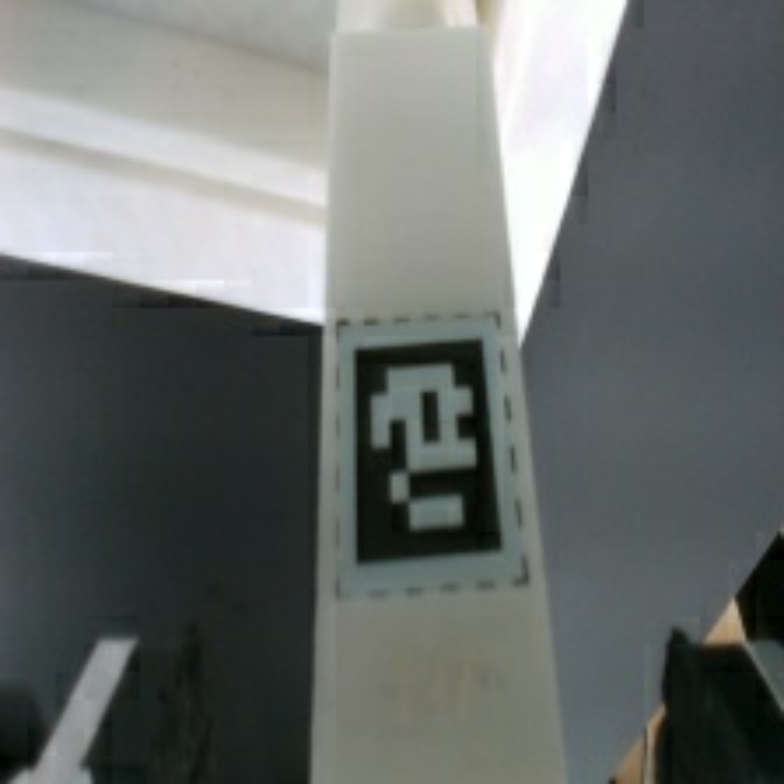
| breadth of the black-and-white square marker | 25 mm |
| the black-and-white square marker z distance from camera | 79 mm |
